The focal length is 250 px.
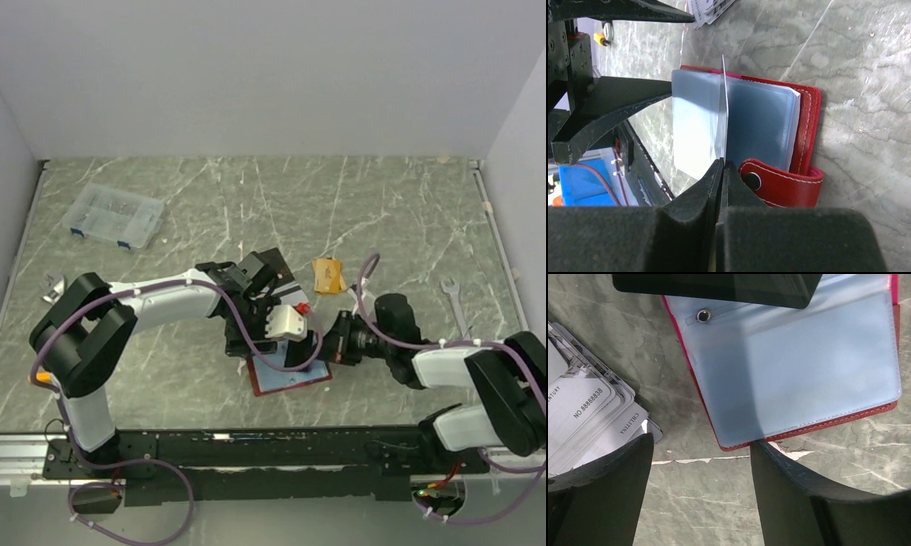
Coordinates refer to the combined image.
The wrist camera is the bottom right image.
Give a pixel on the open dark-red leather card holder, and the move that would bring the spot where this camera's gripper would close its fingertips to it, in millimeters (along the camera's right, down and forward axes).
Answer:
[794,381], offset (49, -32, -25)

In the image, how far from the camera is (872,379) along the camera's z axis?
0.124m

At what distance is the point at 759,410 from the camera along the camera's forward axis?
128 millimetres

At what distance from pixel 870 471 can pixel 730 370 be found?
4.81 inches

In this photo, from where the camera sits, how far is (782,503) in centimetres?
8.4

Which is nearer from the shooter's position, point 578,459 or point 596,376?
point 596,376

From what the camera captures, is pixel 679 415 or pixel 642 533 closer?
pixel 679 415

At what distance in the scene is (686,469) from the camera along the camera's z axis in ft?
0.537

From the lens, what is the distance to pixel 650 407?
0.464 feet

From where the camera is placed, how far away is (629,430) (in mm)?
143

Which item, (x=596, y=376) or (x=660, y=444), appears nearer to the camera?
(x=596, y=376)

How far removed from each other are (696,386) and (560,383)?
0.071 metres

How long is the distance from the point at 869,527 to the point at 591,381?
0.128 m

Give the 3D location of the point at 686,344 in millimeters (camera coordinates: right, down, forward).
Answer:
(-21, -31, 115)

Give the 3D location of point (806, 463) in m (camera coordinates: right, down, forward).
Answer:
(0.050, 0.035, 0.165)

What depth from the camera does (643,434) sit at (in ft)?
0.473

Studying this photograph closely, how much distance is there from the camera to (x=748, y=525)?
192 millimetres

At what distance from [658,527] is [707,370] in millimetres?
140
